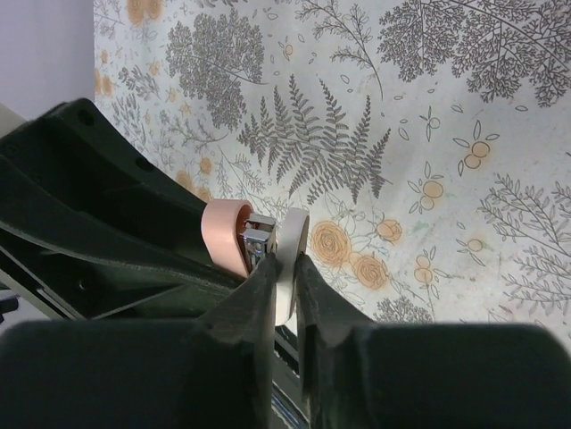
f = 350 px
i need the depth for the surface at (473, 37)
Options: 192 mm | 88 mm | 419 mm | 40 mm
192 mm
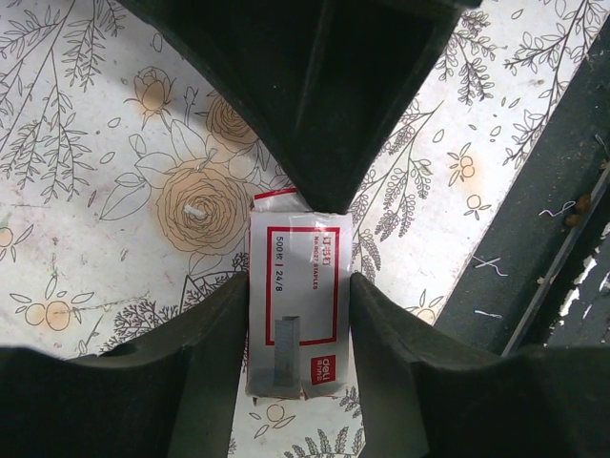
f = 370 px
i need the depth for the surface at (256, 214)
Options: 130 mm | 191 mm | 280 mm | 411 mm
130 mm
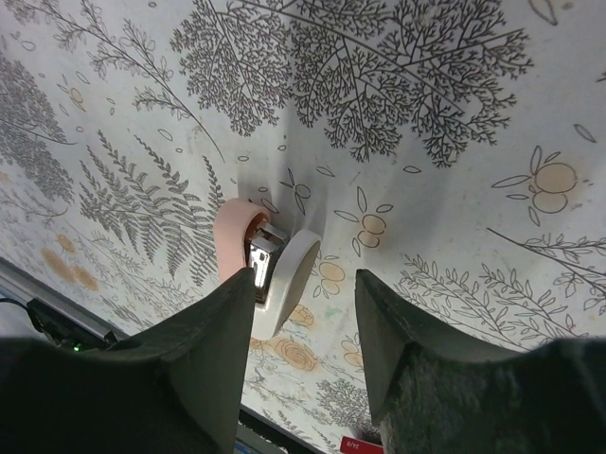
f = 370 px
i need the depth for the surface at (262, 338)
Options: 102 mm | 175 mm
175 mm
